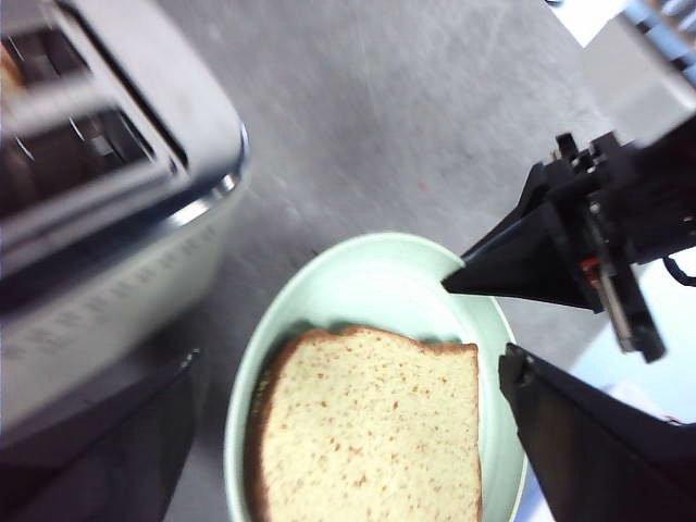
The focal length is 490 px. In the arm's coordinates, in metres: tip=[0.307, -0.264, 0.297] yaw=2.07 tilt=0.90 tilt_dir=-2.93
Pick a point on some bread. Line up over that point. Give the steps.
Bread: at (375, 436)
Spot straight below the gripper: (278, 429)
Error right in the image ~ 0.050 m
Error up in the image ~ 0.000 m
Image right, in the arm's axes = (cos(yaw), sin(yaw)) = (cos(2.07), sin(2.07)) = (-0.479, 0.878)
Image up, in the arm's axes = (-sin(yaw), cos(yaw)) = (-0.878, -0.479)
Move = error right * image right + error up * image up = 0.050 * (-0.479, 0.878) + 0.000 * (-0.878, -0.479) = (-0.024, 0.044) m
Goal = tip + move = (0.307, -0.264) + (-0.024, 0.044) = (0.283, -0.220) m
Distance to move = sqrt((-0.024)**2 + 0.044**2) = 0.050 m
Already lined up (within 0.02 m)? 0.050 >= 0.02, so no
